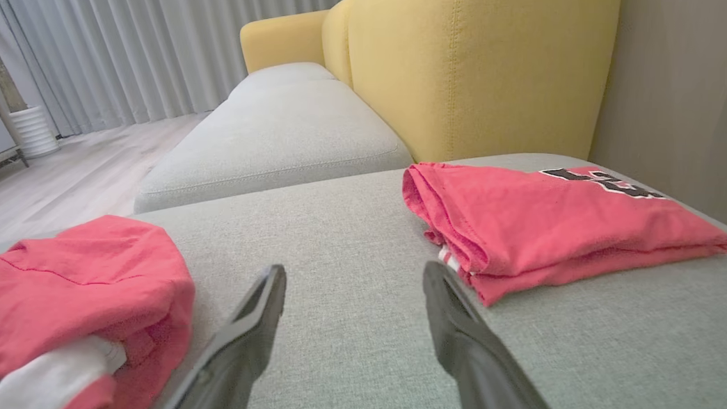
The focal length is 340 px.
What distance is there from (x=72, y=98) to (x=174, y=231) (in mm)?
4032

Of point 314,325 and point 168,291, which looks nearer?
point 168,291

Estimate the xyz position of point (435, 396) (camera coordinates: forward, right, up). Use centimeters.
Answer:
(16.7, 3.7, -9.9)

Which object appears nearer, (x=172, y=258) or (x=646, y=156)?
(x=172, y=258)

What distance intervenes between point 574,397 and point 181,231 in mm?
355

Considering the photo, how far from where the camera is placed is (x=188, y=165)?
2.201ft

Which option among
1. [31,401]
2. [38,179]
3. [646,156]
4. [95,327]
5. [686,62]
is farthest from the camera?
[38,179]

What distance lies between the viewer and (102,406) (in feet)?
0.408

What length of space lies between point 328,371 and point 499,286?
0.118m

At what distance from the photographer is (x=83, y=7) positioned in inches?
117.91

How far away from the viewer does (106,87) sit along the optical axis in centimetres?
327.6

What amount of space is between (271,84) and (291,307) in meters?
1.547

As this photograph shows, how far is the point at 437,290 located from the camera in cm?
9.2

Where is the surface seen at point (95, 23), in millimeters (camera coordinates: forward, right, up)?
(3073, -2384, 1619)

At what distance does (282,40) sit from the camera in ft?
8.824

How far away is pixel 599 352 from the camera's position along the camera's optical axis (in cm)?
18.4

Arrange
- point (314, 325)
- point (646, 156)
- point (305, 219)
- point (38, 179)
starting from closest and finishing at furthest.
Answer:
1. point (314, 325)
2. point (305, 219)
3. point (646, 156)
4. point (38, 179)

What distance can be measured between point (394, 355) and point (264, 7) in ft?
12.450

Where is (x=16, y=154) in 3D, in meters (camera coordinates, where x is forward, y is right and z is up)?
(2.379, -2.541, 0.378)

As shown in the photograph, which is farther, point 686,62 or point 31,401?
point 686,62

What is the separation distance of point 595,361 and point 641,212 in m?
0.131

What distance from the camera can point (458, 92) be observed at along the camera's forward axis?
598 mm

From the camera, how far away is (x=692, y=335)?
0.189 metres
